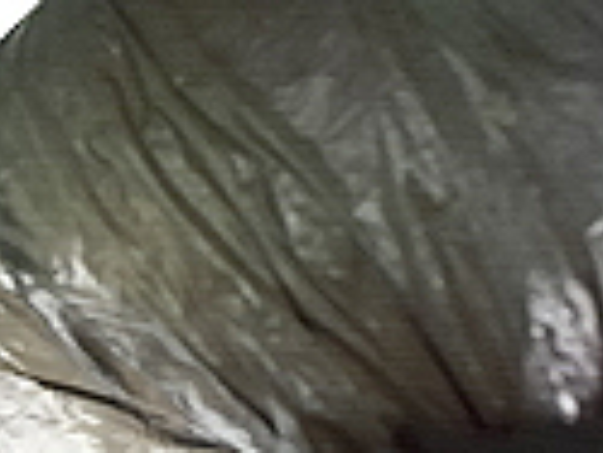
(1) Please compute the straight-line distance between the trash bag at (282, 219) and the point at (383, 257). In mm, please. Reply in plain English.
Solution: About 31 millimetres apart.
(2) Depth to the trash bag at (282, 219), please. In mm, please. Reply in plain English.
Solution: Approximately 130 millimetres.
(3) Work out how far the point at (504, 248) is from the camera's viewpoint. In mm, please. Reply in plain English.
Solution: Around 128 millimetres.
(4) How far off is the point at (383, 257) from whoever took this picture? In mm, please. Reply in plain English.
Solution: It's about 127 millimetres away.
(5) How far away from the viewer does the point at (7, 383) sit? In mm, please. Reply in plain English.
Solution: 152 millimetres.
